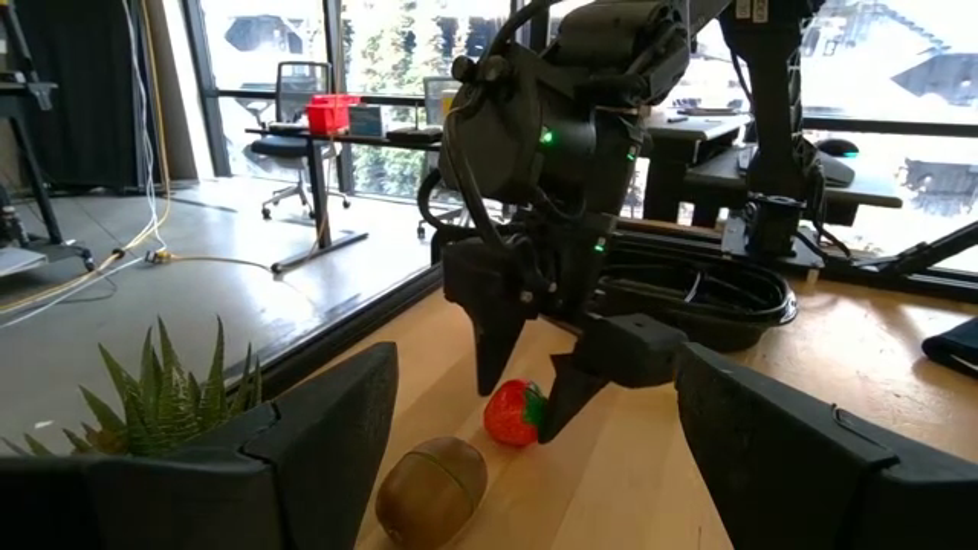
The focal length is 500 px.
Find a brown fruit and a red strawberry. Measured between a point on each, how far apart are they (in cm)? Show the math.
Brown fruit: pixel (433, 488), depth ≈ 25.5 cm
Red strawberry: pixel (514, 410), depth ≈ 33.1 cm
Offset in the image plane ≈ 4.9 cm
Depth offset = 33.1 − 25.5 = 7.6 cm
Straight-line distance = √(offset in the image plane² + depth offset²) = √(4.9² + 7.6²) = 9.0 cm
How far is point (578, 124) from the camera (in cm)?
25.6
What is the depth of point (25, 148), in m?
2.449
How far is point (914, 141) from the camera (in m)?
2.527
